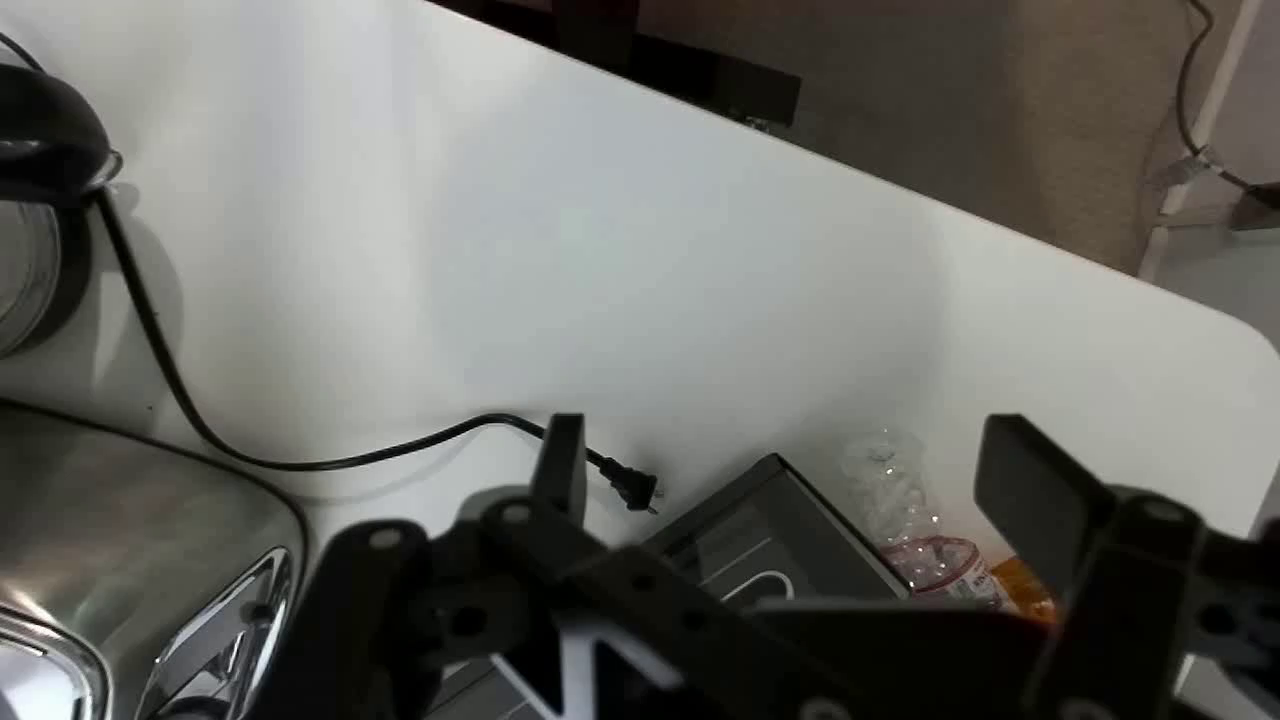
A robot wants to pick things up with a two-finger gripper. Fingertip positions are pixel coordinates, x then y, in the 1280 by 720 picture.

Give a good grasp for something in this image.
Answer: [[609, 510], [639, 451]]

